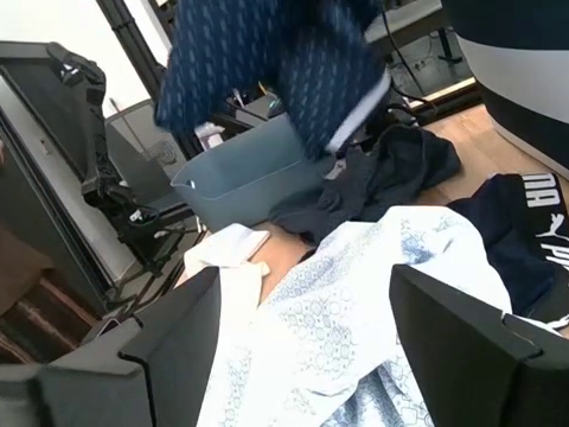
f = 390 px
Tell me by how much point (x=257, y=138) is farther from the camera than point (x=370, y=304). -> About 51.8 centimetres
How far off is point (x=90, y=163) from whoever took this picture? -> About 80.9 centimetres
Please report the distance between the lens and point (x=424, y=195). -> About 48.4 centimetres
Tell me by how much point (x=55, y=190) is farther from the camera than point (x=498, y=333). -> About 248.9 centimetres
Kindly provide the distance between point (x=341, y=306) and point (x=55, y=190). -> About 284.1 centimetres
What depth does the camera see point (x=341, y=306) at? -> About 21.8 centimetres
